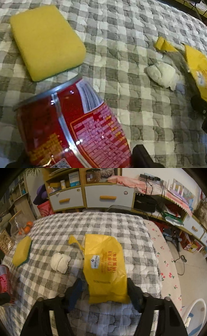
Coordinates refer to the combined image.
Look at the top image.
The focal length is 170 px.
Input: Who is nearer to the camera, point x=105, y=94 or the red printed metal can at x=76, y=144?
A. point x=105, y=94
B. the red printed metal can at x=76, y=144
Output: B.
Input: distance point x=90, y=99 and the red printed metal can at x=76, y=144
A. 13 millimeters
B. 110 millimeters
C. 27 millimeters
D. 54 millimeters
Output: C.
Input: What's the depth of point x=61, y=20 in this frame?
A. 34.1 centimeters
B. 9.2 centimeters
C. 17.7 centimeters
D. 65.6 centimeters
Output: C.
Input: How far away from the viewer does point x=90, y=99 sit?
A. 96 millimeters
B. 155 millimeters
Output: A.
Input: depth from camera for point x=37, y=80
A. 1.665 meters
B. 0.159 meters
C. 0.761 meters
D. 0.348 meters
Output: B.
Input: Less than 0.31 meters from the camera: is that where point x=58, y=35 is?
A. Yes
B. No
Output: A.
